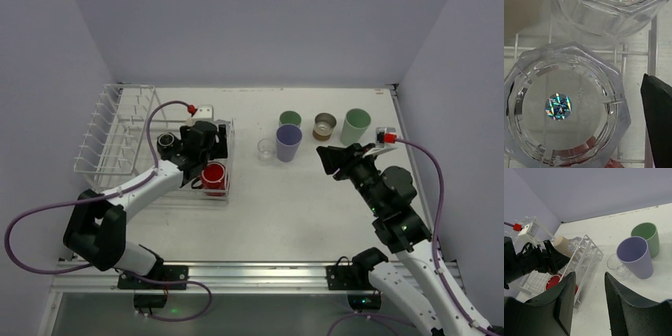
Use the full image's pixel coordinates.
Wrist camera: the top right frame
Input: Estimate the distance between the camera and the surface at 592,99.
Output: Roughly 14.2 cm
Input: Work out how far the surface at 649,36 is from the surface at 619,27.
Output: Roughly 12.1 cm
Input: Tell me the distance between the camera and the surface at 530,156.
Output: Roughly 13.9 cm
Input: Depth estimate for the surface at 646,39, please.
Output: Roughly 27.7 cm
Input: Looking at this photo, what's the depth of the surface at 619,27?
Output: Roughly 16.4 cm
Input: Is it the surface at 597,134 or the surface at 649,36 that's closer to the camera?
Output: The surface at 597,134
